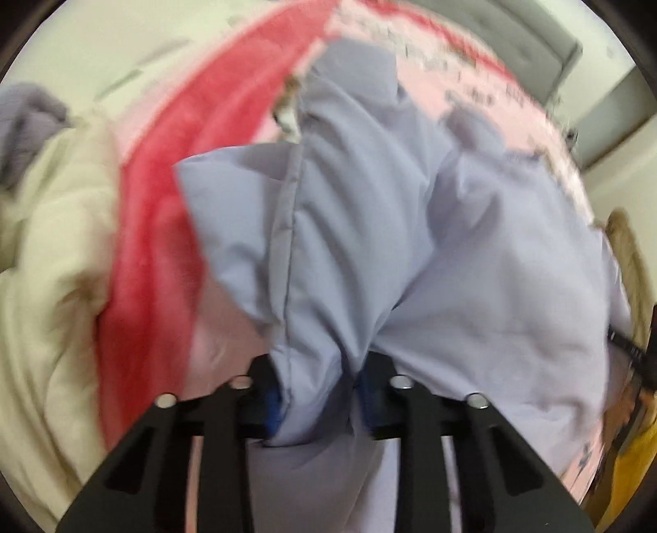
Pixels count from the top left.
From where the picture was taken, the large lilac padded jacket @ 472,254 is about 12.8 centimeters away.
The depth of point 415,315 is 12.5 centimeters.
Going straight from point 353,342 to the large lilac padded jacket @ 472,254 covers 9.0 centimeters.
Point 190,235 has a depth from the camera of 15.1 centimeters.
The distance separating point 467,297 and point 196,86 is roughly 31.2 centimeters.
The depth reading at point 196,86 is 18.7 centimeters.
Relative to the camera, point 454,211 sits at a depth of 13.6 centimeters.
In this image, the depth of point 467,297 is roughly 12.3 centimeters.
